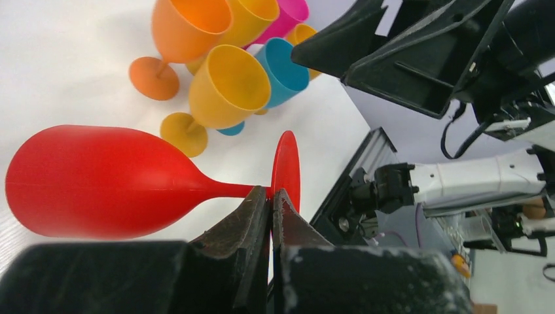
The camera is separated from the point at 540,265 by 222.9 centimetres.
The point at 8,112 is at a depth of 30.8 centimetres.
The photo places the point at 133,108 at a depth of 39.9 centimetres.
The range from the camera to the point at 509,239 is 128.8 centimetres.
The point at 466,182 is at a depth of 48.6 centimetres.
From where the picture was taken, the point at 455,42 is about 19.3 centimetres away.
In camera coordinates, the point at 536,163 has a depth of 45.0 centimetres.
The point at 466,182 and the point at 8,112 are 65.2 centimetres apart.
